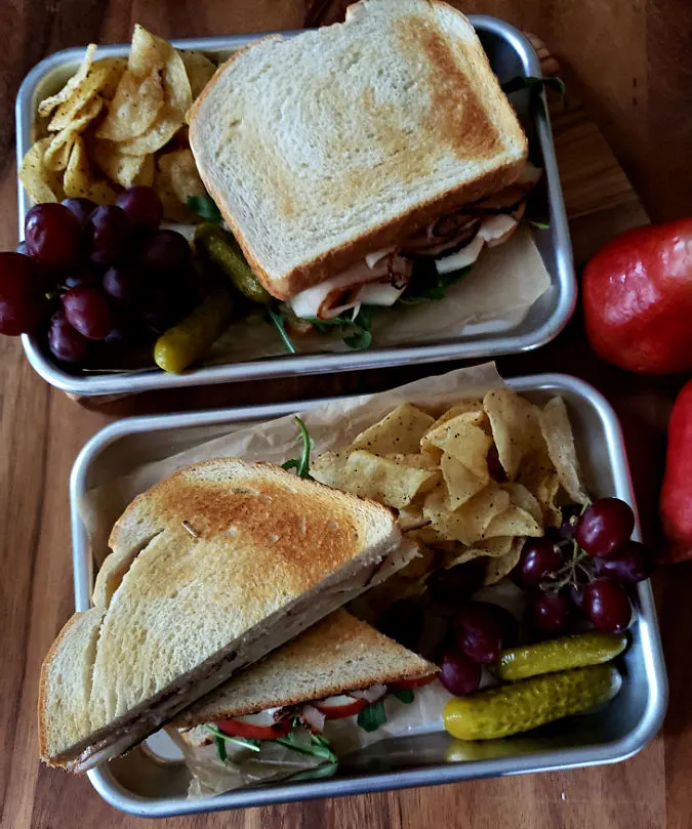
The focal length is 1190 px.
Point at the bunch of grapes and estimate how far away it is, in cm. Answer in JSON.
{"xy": [583, 570], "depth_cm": 48.4}
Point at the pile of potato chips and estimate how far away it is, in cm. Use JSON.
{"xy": [464, 480], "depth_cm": 48.1}
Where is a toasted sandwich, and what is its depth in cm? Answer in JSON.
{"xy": [204, 596], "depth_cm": 46.4}
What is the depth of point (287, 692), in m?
0.473
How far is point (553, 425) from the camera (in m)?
0.497
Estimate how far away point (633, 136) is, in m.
0.539
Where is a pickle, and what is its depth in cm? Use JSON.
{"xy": [530, 702], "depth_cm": 47.6}
